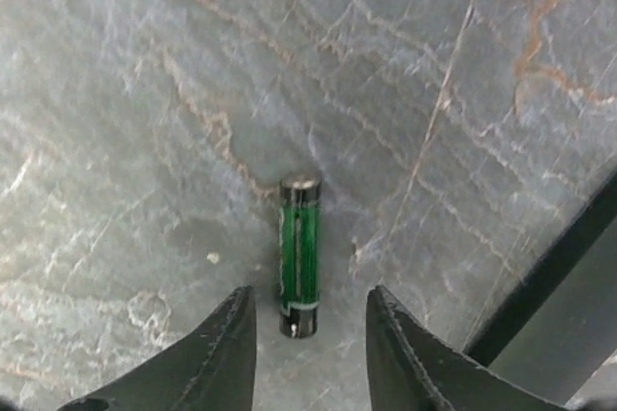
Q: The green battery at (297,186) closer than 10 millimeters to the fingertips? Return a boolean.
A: False
